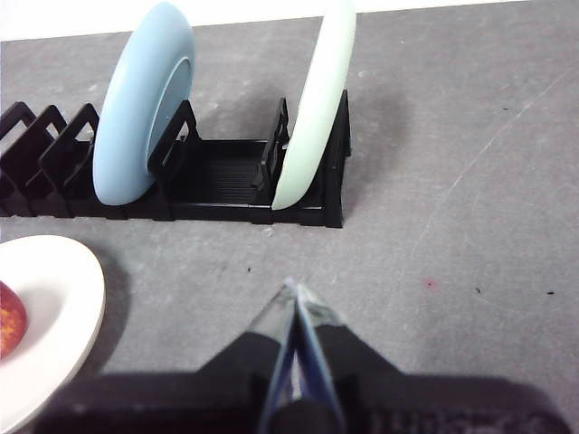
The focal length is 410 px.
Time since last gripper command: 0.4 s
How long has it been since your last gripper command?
It has been 0.4 seconds since my last gripper command.

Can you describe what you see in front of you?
A black rack on a grey surface holds a blue dish and a pale green plate upright, with a white plate carrying a red, rounded item at the left and my gripper at the bottom.

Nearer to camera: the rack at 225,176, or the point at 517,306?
The point at 517,306

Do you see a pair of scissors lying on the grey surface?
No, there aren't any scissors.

